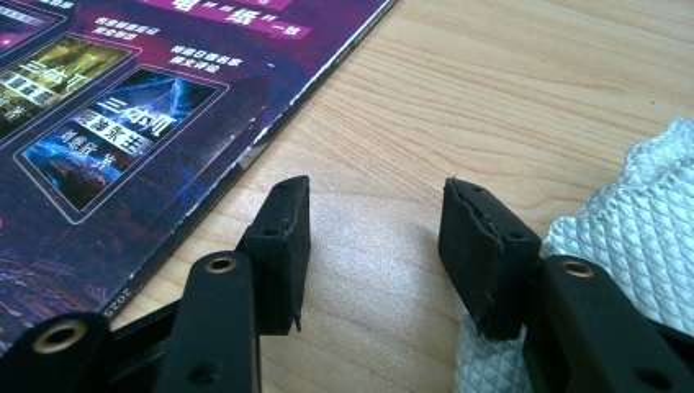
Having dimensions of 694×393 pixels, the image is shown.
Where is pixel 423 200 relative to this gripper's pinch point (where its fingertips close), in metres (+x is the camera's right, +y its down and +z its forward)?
(0.017, -0.005, 0.006)

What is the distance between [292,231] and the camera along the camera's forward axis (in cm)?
7.2

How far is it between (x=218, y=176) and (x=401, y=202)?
6.0cm

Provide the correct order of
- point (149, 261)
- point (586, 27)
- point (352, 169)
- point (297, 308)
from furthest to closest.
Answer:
point (586, 27)
point (352, 169)
point (149, 261)
point (297, 308)

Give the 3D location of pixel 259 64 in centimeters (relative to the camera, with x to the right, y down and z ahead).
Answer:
(-3.5, -5.3, 14.4)

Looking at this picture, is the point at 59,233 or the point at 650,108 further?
the point at 650,108

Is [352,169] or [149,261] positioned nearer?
[149,261]

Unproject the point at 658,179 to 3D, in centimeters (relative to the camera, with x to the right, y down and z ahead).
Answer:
(8.6, -0.5, 9.7)

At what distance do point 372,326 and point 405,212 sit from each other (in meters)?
0.038

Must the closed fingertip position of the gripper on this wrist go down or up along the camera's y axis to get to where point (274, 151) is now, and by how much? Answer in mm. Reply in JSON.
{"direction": "up", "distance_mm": 23}

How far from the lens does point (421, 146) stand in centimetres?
13.1

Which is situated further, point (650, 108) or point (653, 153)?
point (650, 108)

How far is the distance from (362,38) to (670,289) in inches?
5.63

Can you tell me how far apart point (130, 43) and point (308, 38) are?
7.5 cm

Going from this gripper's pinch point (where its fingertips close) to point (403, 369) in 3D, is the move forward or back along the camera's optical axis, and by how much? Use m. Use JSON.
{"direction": "back", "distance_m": 0.022}

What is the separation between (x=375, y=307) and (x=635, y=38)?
7.27 inches

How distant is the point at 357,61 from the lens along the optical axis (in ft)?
0.515

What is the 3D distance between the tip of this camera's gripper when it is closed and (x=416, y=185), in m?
0.020

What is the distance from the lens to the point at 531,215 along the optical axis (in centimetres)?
11.6

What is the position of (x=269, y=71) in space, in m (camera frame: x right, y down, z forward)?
(-0.031, -0.050, 0.142)

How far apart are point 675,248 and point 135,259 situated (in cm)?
14.0

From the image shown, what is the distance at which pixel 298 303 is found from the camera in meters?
0.082

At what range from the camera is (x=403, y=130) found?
5.31 inches

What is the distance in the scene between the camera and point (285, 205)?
8.0 cm

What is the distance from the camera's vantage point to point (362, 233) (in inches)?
4.38

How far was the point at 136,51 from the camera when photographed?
0.147 m

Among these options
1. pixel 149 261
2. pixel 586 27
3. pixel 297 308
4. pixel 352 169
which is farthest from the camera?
pixel 586 27
